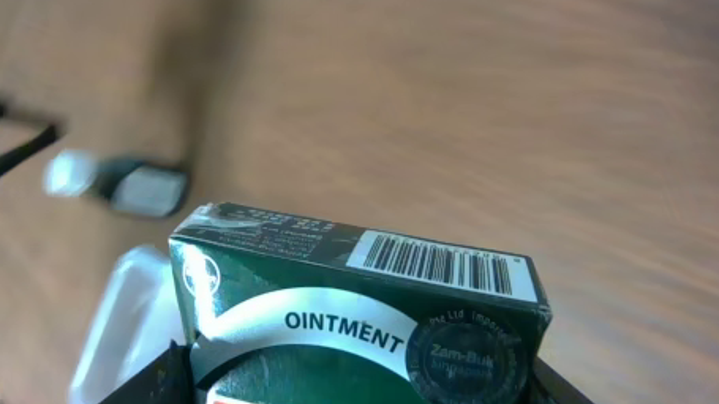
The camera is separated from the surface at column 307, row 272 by 7.9 cm.
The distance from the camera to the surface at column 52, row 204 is 61.4 cm.
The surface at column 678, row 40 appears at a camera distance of 27.0 cm.
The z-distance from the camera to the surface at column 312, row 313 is 8.0 cm.
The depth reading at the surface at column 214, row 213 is 9.4 cm.
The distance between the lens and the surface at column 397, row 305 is 7.8 cm.
